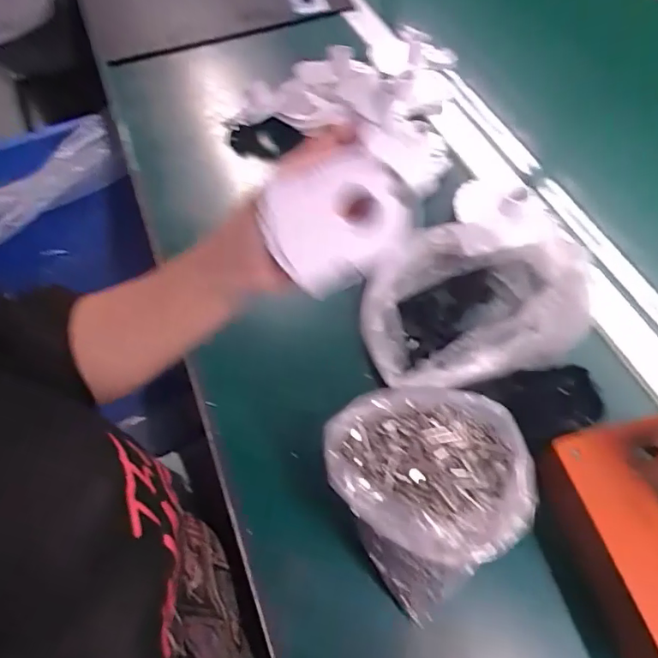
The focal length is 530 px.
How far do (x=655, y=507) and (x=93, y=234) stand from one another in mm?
895

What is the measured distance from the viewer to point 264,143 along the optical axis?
2.011ft

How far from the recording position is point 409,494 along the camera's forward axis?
0.310 metres

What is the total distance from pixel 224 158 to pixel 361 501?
0.446m

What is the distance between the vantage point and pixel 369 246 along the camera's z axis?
0.315 m

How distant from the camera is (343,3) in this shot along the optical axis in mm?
748

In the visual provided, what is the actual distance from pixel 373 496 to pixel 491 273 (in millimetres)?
266

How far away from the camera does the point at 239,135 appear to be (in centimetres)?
61.4

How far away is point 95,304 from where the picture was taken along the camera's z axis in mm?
390

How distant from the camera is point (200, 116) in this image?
24.41 inches

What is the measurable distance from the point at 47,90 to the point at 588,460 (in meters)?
1.225

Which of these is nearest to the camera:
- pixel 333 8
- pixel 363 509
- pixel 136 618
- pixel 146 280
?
pixel 136 618

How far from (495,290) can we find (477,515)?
245 mm

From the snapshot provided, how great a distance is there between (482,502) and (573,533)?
4.83 inches

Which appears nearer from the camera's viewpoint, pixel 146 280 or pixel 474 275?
pixel 146 280

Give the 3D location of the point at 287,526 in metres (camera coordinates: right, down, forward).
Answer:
(-0.032, 0.150, 0.402)

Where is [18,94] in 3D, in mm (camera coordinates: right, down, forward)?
(-662, -499, 1128)

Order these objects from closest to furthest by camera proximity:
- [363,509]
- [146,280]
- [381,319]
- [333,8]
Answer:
[363,509]
[146,280]
[381,319]
[333,8]

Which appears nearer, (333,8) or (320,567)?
(320,567)

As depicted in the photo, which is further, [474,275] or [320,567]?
[474,275]

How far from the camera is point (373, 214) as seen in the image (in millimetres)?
306

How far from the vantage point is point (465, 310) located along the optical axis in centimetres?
48.8

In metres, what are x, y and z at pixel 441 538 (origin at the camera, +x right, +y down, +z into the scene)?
(0.063, 0.116, 0.294)
